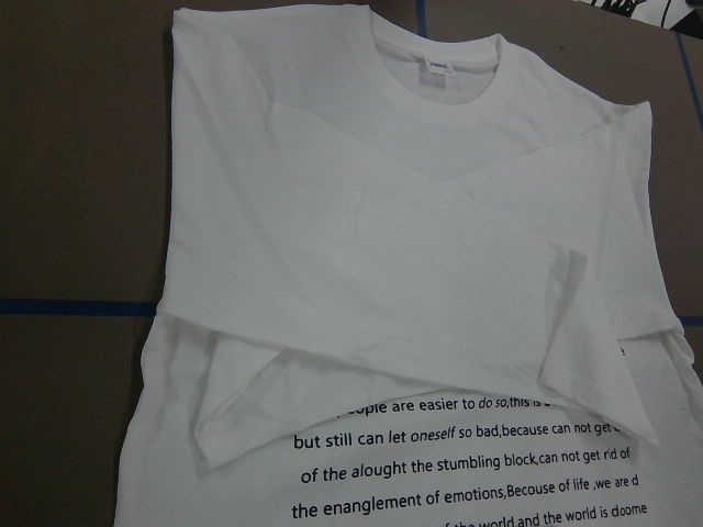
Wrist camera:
Distance of the point at 685,97 from the lens in cm? Digits only.
65.5
Distance of the point at 573,407 from the lens in cm? Digits only.
44.4
Distance of the point at 190,192 from the lens in cm? Digits only.
38.6
Distance of the point at 650,437 from the lens in cm? Digits only.
44.6
